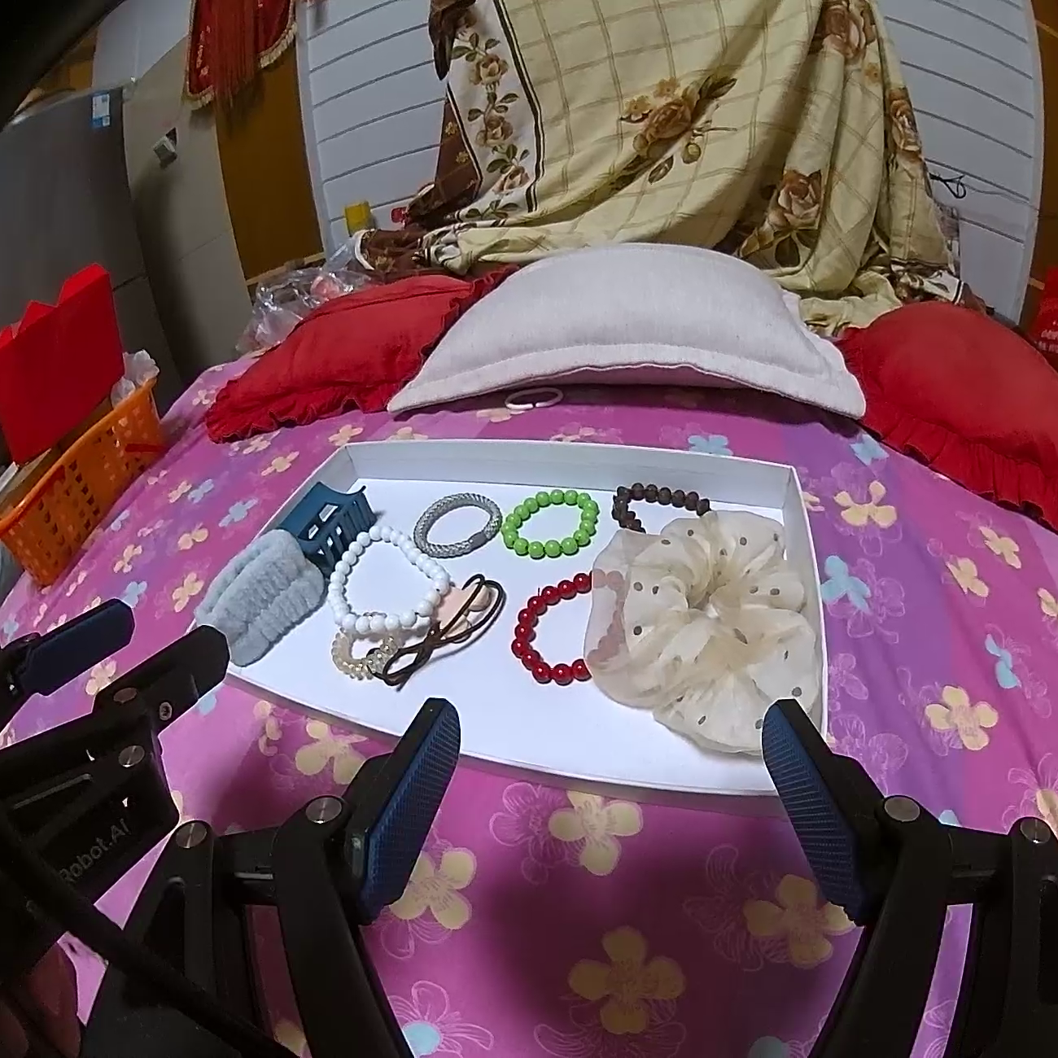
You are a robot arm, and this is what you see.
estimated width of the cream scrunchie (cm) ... 9.9
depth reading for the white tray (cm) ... 21.3
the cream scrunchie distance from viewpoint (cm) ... 21.2
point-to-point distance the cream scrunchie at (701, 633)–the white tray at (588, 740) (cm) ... 6.8
